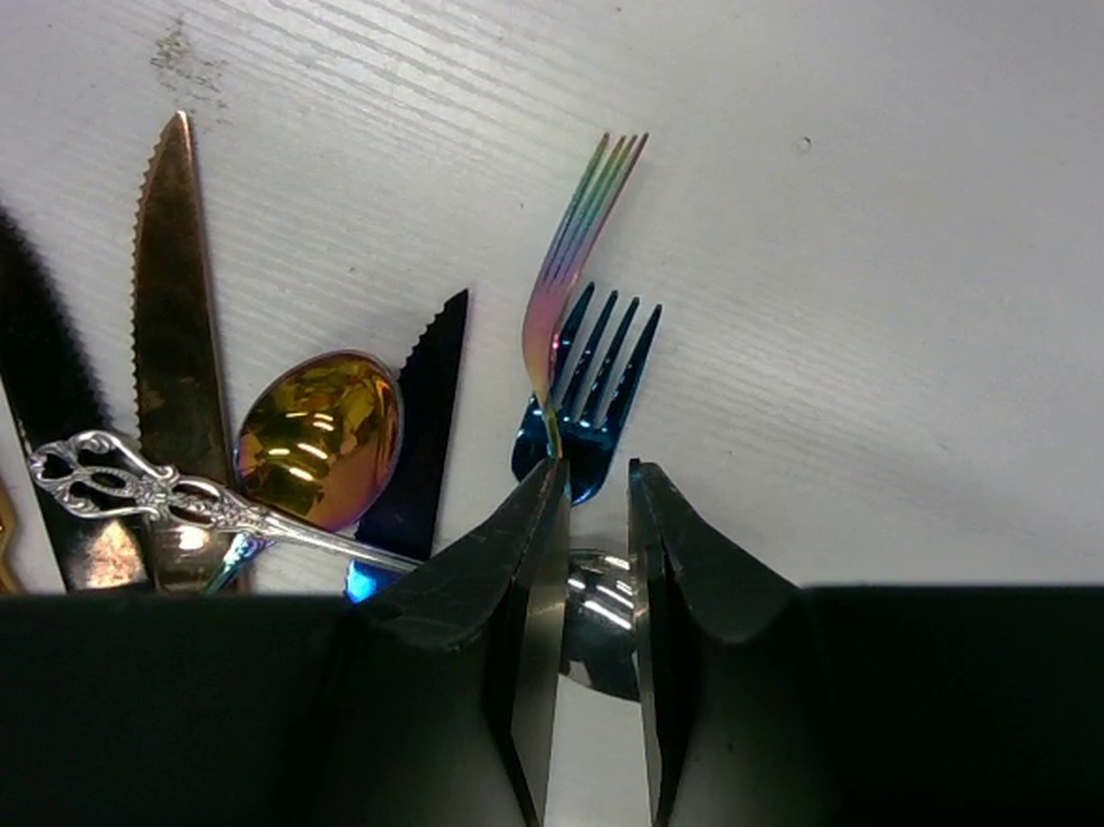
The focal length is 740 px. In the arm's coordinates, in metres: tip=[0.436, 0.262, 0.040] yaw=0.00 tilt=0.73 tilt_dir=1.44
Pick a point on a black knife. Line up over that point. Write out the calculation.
Black knife: at (399, 525)
Spot straight below the gripper: (583, 442)
Gap right in the image ~ -0.044 m
Gap up in the image ~ -0.019 m
Image right, in the arm's axes = (cos(yaw), sin(yaw)) = (cos(0.00), sin(0.00)) = (1.000, 0.000)
Image up, in the arm's axes = (-sin(yaw), cos(yaw)) = (0.000, 1.000)
Move = gap right * image right + gap up * image up = -0.044 * (1.000, 0.000) + (-0.019) * (0.000, 1.000) = (-0.044, -0.019) m
New position = tip + move = (0.436, 0.262) + (-0.044, -0.019) = (0.392, 0.243) m
Distance to move = sqrt((-0.044)**2 + (-0.019)**2) = 0.048 m
Already lined up (within 0.02 m)? 0.048 >= 0.02, so no
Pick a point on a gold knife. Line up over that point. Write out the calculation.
Gold knife: at (177, 371)
Spot straight below the gripper: (583, 442)
Gap right in the image ~ -0.092 m
Gap up in the image ~ 0.020 m
Image right, in the arm's axes = (cos(yaw), sin(yaw)) = (cos(0.00), sin(0.00)) = (1.000, 0.000)
Image up, in the arm's axes = (-sin(yaw), cos(yaw)) = (0.000, 1.000)
Move = gap right * image right + gap up * image up = -0.092 * (1.000, 0.000) + 0.020 * (0.000, 1.000) = (-0.092, 0.020) m
New position = tip + move = (0.436, 0.262) + (-0.092, 0.020) = (0.344, 0.282) m
Distance to move = sqrt((-0.092)**2 + 0.020**2) = 0.094 m
Already lined up (within 0.02 m)? 0.094 >= 0.02, so no
